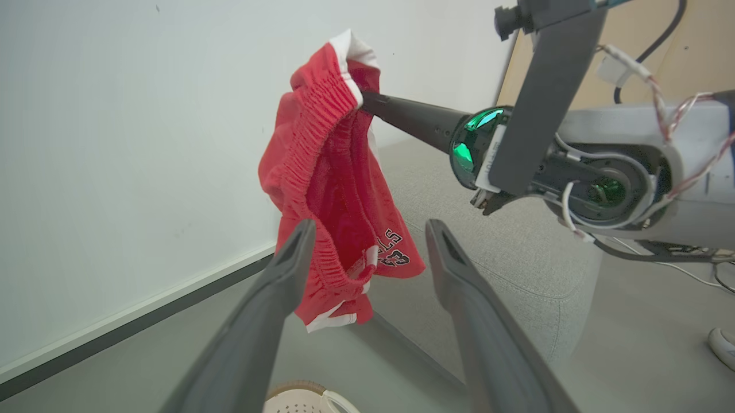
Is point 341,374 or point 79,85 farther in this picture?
point 341,374

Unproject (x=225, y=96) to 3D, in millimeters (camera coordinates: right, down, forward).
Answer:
(-269, -232, 516)

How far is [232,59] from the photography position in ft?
1.623

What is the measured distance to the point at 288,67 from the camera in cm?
58.0

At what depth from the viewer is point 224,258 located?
661 mm

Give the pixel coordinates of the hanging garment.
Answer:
(327,172)

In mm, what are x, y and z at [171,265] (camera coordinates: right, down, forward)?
(-415, 99, 571)

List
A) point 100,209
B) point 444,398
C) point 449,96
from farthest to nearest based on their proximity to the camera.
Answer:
point 449,96, point 444,398, point 100,209

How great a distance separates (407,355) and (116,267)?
60.6cm

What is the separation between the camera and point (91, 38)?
0.351 metres

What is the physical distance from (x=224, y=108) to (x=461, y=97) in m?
0.957

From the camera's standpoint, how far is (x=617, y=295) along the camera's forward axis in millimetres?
847

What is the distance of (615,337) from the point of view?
70.9 centimetres

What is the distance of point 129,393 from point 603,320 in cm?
113.2

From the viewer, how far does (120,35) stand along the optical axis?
372 millimetres

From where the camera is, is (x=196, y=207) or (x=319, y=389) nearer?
(x=319, y=389)

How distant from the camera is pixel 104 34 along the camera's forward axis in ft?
1.177

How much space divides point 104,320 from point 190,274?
16.9 cm
